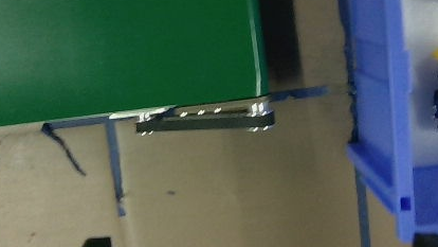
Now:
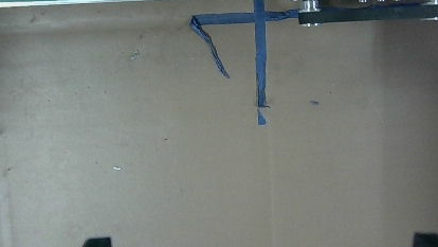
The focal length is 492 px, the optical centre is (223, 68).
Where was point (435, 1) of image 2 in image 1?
[254, 113]
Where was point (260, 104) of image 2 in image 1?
[119, 198]
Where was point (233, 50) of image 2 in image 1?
[87, 150]
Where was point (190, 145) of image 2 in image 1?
[56, 239]
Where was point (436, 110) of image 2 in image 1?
[290, 193]
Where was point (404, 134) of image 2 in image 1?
[261, 216]
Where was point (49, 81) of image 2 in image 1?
out of view
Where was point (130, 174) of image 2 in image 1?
out of view
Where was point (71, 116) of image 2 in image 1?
out of view
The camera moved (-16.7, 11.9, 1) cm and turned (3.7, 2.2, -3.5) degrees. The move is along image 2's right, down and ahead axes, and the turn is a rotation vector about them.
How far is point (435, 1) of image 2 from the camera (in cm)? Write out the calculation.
In image 1: (254, 113)
Lens distortion: small
Corrected for the turn = (254, 113) rotated by (-3.7, -2.2, 3.5) degrees = (231, 146)
Parallax in x = 231 − 435 = -204 px
Pixels from centre = 231 − 223 = 8 px
Depth = (focal length × move right − pixels from centre × move ahead) ÷ parallax = (492 × (-16.7) − 8 × 1) ÷ (-204) = (-8216.4 − 8) ÷ (-204) = -8224.4 ÷ (-204) = 40.3 cm
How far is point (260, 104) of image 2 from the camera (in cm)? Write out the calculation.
In image 1: (119, 198)
Lens distortion: small
Corrected for the turn = (119, 198) rotated by (-3.7, -2.2, 3.5) degrees = (88, 227)
Parallax in x = 88 − 260 = -172 px
Pixels from centre = 88 − 223 = -135 px
Depth = (focal length × move right − pixels from centre × move ahead) ÷ parallax = (492 × (-16.7) − (-135) × 1) ÷ (-172) = (-8216.4 − (-135)) ÷ (-172) = -8081.4 ÷ (-172) = 47.0 cm
